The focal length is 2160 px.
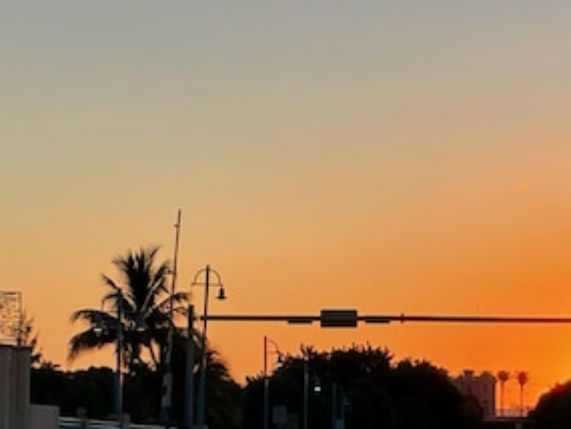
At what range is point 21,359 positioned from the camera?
63949 millimetres

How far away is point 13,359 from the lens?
63.7 meters

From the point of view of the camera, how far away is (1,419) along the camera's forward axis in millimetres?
61934

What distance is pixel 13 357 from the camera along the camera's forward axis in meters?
63.8
